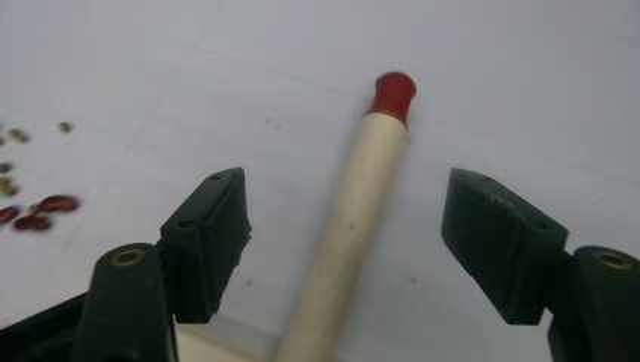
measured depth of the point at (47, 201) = 0.15m
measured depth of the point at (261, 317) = 0.14m
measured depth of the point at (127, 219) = 0.15m
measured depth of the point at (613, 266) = 0.06m
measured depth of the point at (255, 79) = 0.19m
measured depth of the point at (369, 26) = 0.21m
